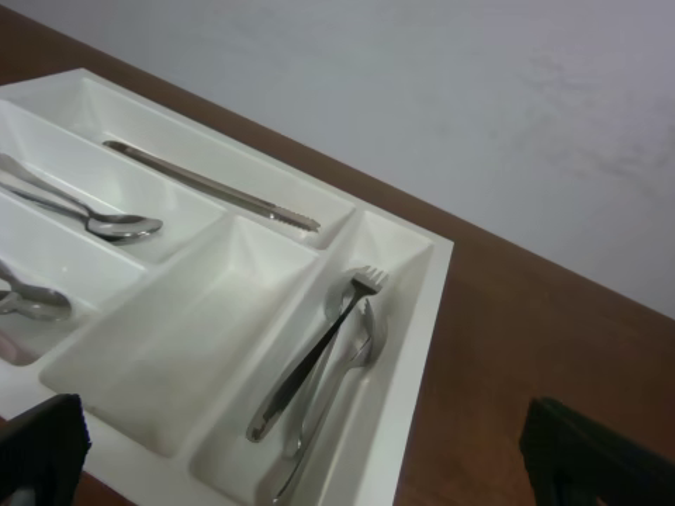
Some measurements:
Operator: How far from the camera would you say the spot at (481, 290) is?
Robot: 49.3 centimeters
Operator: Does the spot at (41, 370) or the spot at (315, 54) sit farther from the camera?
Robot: The spot at (315, 54)
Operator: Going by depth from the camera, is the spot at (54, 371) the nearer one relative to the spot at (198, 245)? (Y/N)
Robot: Y
